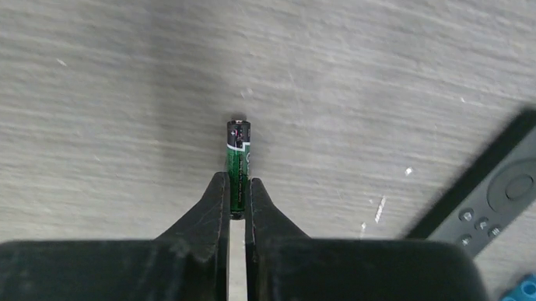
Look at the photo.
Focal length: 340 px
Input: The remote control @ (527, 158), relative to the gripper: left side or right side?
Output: Right.
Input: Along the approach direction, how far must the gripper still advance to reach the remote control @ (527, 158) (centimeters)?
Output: Approx. 1.5 cm.
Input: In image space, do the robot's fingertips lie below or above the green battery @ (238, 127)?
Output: Below.
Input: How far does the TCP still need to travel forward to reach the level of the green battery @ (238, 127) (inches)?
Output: Approx. 0.5 in.
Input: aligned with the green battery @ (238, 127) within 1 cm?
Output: No.
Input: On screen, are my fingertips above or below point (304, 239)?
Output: Above.
